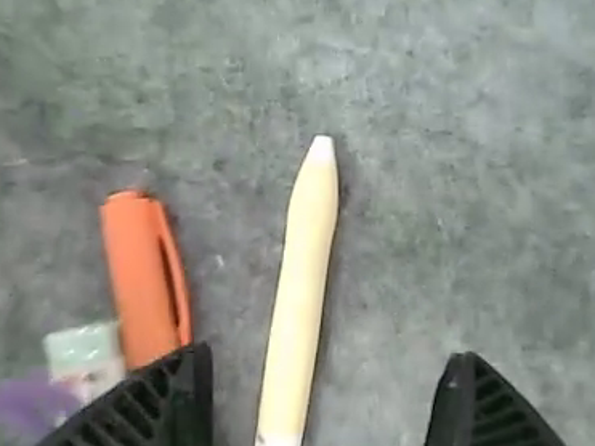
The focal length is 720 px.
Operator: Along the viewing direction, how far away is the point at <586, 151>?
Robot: 17 centimeters
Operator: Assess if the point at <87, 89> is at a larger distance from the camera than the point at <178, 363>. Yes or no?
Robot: yes
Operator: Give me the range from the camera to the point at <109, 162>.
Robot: 18 centimeters
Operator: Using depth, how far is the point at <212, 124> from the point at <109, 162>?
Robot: 3 centimeters
